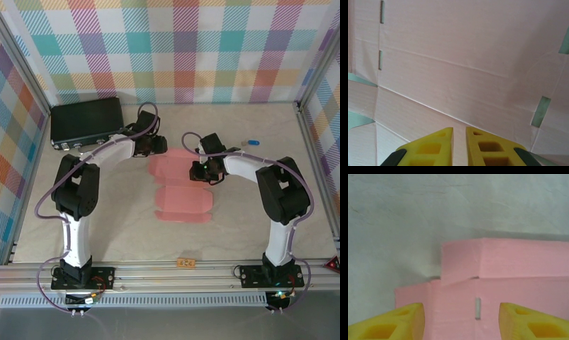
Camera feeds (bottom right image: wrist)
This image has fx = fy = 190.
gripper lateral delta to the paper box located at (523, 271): 6.5cm right
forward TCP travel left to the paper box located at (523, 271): 8.8cm
